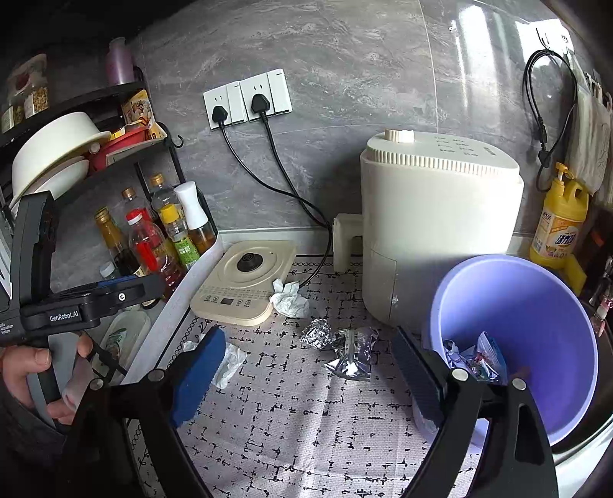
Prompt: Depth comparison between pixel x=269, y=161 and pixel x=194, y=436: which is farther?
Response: pixel x=269, y=161

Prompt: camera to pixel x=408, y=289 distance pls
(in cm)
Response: Looks like 27cm.

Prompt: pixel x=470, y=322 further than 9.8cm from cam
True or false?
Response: True.

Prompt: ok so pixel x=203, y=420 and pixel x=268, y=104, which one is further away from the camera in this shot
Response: Pixel x=268, y=104, it's more distant.

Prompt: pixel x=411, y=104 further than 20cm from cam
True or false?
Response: True.

